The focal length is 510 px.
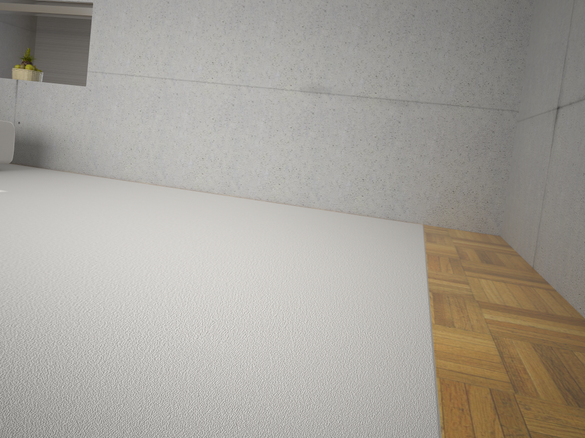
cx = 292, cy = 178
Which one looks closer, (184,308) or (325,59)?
(184,308)

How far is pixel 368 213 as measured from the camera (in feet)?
16.7

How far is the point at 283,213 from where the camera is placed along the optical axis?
4.64 metres

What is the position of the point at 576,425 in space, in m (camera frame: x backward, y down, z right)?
(-1.36, 0.66, 0.76)

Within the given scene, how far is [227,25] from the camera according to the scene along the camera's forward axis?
17.6 ft

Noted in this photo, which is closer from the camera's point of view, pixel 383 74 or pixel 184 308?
pixel 184 308

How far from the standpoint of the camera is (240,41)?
210 inches

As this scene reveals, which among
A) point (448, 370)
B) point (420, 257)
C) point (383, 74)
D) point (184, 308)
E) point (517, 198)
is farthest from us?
point (383, 74)

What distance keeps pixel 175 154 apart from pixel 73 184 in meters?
1.11

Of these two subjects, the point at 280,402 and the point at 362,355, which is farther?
the point at 362,355

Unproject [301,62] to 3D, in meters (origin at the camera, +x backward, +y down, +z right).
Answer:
(-5.19, -1.20, 0.10)

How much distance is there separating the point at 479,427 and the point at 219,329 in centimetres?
85

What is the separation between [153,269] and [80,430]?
1.29m

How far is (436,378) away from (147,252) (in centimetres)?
164

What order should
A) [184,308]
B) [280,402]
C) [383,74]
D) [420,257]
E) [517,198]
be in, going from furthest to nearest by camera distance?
[383,74], [517,198], [420,257], [184,308], [280,402]

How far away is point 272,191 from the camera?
210 inches

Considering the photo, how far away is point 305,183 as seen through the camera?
17.2 ft

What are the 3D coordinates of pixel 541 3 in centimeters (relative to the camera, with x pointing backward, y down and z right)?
(-436, -151, 215)

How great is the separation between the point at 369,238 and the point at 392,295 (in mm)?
1487

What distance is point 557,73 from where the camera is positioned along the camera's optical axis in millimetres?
3481

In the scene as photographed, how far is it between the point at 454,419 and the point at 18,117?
20.2 ft

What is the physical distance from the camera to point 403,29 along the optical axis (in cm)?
493

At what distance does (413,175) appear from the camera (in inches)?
196
